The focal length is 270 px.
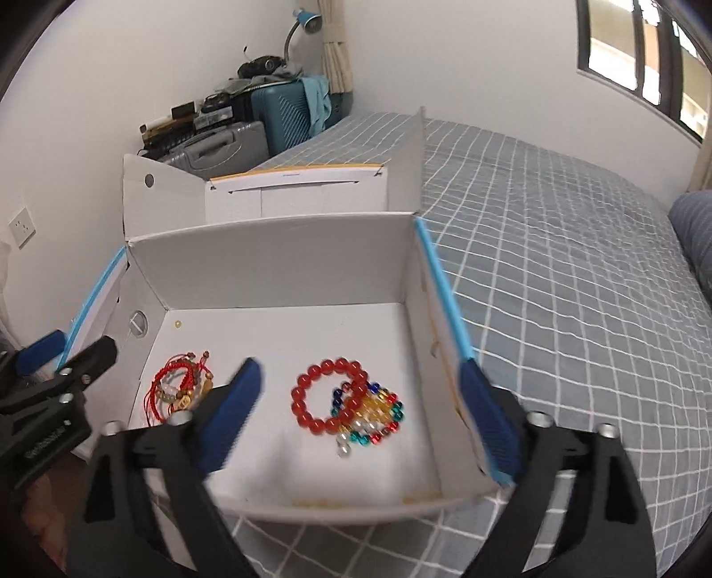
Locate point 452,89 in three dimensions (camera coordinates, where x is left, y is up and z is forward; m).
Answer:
(-0.361, 0.811, 0.846)

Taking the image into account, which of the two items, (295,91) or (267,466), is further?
(295,91)

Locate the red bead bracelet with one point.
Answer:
(327, 395)

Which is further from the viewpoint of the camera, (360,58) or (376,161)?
(360,58)

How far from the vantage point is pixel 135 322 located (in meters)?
0.244

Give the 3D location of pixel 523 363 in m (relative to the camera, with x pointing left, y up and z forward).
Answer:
(-0.175, -0.080, 0.256)

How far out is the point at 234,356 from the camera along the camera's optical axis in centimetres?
26.9

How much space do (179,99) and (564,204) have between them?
1262 millimetres

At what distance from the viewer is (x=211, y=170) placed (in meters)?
0.665

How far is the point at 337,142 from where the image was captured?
0.863 meters

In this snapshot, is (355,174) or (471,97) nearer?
(355,174)

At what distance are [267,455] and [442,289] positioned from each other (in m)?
0.203

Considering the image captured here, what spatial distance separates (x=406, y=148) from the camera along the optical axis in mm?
299

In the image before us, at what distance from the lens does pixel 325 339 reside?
0.288 meters

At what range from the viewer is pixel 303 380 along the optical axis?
24.7cm

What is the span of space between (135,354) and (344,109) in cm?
130.0

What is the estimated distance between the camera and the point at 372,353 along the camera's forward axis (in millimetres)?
276

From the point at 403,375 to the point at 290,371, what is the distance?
0.112 metres
